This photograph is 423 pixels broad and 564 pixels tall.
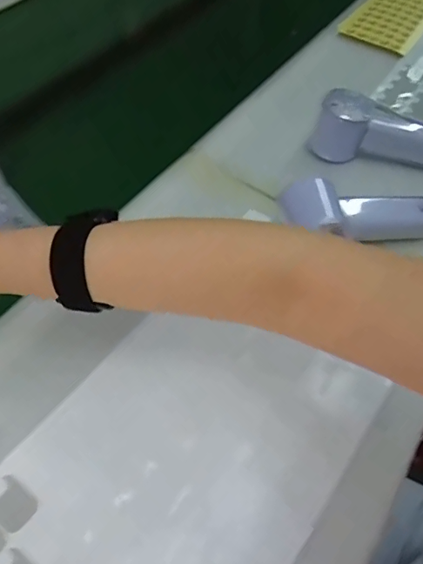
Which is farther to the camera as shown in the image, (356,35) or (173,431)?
(356,35)

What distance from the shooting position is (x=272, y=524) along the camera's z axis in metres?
0.333

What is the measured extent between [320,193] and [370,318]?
0.675 ft

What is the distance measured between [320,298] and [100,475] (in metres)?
0.199

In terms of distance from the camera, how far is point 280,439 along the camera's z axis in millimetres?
361

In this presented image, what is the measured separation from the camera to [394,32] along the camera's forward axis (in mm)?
692

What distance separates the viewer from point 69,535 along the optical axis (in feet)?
1.054

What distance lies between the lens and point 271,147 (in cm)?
77.1

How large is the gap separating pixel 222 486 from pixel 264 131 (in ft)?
1.868

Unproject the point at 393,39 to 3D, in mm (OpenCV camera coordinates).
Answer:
(259, -345, 677)

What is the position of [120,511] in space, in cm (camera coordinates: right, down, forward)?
(-6.0, 15.3, 33.2)

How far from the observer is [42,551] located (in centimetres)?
31.7

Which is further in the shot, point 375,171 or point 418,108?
point 418,108

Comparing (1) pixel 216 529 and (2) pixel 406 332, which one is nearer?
(2) pixel 406 332

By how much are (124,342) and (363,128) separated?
0.327 m

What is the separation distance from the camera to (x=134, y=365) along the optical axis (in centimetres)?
37.7

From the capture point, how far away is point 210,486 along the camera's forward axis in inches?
13.63

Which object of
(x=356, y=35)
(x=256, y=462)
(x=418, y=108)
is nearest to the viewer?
(x=256, y=462)

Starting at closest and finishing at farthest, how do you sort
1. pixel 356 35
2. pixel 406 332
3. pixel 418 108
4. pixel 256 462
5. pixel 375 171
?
pixel 406 332 → pixel 256 462 → pixel 375 171 → pixel 418 108 → pixel 356 35

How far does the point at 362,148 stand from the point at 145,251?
321 millimetres

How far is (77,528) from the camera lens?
32.4 centimetres

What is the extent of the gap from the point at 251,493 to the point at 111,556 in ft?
0.325

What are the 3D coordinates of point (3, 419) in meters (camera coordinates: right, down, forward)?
(-0.152, 0.100, 0.366)
